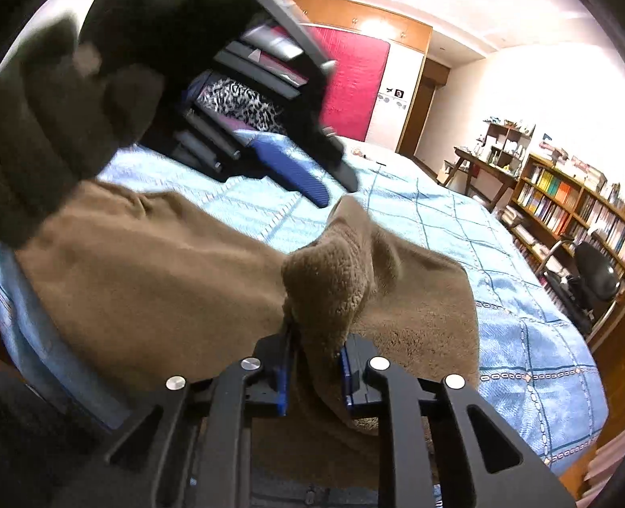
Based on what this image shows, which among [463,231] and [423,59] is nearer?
[463,231]

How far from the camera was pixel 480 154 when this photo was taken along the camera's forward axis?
7.875 ft

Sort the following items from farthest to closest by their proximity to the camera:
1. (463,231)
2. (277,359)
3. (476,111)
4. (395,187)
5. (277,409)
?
(476,111)
(395,187)
(463,231)
(277,359)
(277,409)

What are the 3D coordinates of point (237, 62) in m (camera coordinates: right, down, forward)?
(-0.038, -0.098, 0.094)

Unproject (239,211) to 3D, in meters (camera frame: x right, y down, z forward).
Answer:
(-0.118, -0.070, 0.386)

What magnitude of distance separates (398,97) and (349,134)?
109.0 cm

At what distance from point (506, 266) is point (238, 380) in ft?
1.985

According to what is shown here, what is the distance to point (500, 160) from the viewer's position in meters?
2.200

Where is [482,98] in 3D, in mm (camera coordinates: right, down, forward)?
(2725, -2513, 2670)

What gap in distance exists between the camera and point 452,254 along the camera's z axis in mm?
431

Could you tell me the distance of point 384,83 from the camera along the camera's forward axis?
9.865 feet

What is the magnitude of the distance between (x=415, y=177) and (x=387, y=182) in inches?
6.82

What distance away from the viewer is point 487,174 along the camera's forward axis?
8.444 ft

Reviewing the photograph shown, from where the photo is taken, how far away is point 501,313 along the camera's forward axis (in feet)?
0.985

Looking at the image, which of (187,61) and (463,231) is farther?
(463,231)

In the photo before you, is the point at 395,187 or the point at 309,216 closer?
the point at 309,216

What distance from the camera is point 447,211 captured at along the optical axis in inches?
25.03

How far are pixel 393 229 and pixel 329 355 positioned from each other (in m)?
0.402

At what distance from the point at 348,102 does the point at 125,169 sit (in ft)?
11.109

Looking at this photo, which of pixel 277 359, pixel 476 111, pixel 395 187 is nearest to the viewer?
pixel 277 359

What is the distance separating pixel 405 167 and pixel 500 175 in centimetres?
116.5

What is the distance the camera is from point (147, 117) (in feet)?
0.255

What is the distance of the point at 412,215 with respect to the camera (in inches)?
21.42
